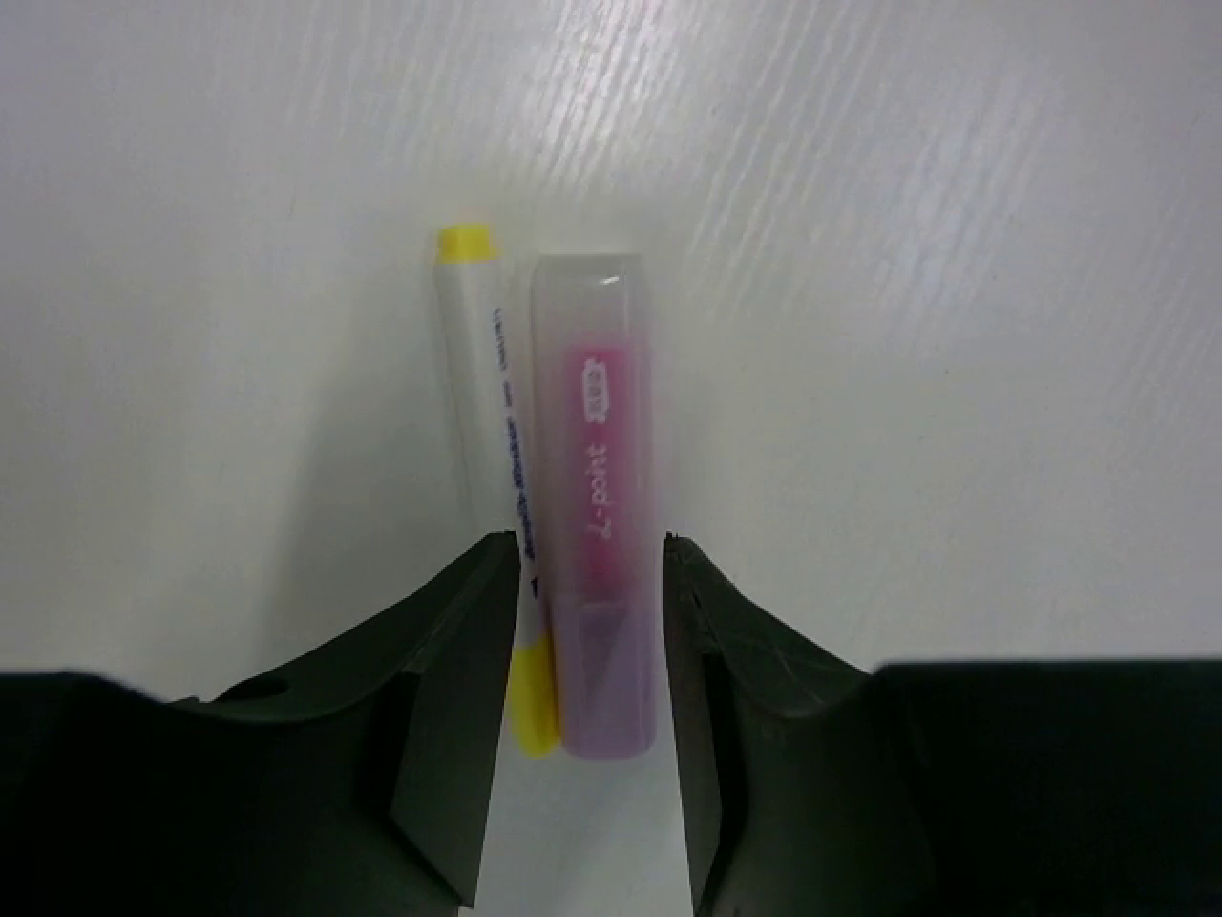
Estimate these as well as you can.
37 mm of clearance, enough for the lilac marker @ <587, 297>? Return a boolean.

True

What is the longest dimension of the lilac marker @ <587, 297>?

115 mm.

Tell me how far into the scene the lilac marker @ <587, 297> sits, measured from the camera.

149 mm.

